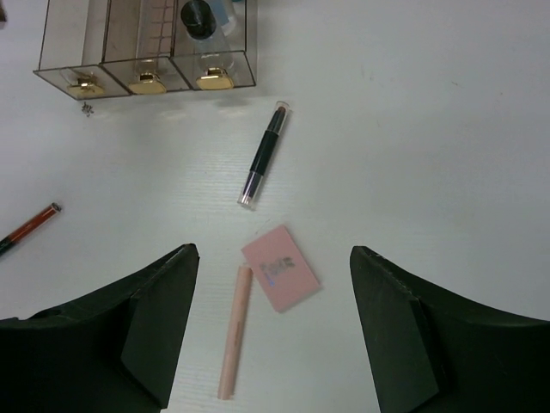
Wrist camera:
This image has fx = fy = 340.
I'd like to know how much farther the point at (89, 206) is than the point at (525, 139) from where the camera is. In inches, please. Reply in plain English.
The point at (89, 206) sits 2.4 in further back.
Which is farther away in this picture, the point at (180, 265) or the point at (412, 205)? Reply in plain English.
The point at (412, 205) is the more distant one.
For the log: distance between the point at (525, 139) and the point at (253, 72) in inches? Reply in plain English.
Somewhere around 11.5 in.
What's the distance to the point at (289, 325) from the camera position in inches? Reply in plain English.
It's about 13.3 in away.
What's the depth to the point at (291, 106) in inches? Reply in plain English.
Somewhere near 15.0 in.
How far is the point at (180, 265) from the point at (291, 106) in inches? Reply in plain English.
The distance is about 11.5 in.
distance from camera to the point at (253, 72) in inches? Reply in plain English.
It's about 15.3 in away.
